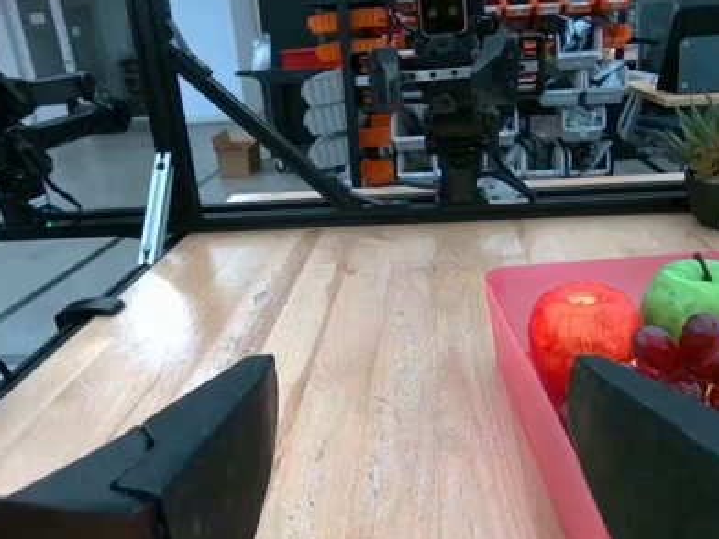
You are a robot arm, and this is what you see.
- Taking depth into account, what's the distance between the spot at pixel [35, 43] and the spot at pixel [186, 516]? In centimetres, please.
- 561.3 centimetres.
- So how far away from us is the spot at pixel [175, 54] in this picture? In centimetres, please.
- 73.0 centimetres.
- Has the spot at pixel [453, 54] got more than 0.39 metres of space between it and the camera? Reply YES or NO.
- YES.
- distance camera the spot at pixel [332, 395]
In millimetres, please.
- 423 millimetres.
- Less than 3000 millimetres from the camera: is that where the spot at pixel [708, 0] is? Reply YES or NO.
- YES.
